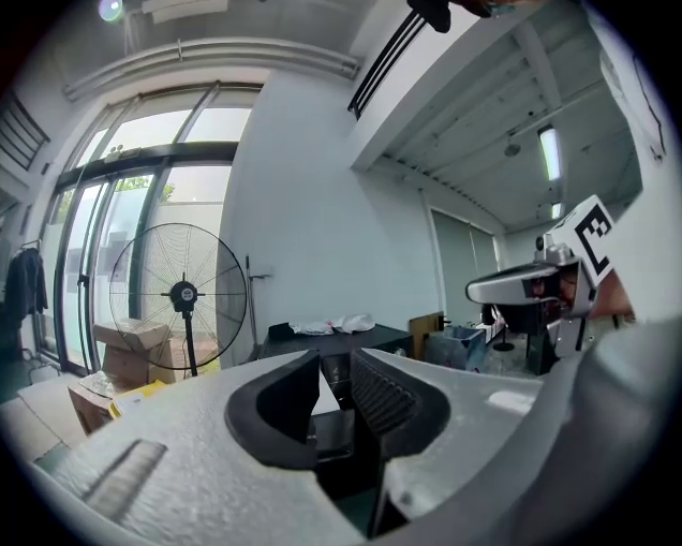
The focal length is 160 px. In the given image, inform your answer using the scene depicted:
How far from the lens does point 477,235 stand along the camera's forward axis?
127.08 inches

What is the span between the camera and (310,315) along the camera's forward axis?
1.23 metres

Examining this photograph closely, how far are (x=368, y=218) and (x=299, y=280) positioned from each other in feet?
3.11

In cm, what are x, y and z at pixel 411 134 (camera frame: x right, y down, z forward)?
(80.6, -157.6, 141.9)

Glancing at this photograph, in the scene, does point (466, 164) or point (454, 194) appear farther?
point (454, 194)

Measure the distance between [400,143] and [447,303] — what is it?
233.3cm

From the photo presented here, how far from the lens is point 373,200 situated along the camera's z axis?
1.69m

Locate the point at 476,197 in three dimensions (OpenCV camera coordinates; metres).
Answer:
(2.833, -1.556, 2.613)

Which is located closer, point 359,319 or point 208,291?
point 359,319

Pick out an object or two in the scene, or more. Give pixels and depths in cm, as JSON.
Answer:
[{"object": "machine", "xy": [336, 364], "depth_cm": 48.9}]

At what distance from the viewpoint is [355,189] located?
1.61m

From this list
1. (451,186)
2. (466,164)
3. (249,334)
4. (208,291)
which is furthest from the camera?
(451,186)

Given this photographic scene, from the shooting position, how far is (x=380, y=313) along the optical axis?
150.0 centimetres

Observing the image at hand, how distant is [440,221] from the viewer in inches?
97.27

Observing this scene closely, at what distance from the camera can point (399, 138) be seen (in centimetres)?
150.7

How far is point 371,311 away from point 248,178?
1.62 meters

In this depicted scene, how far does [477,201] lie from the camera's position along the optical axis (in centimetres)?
274.2

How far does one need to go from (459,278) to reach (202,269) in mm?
3398
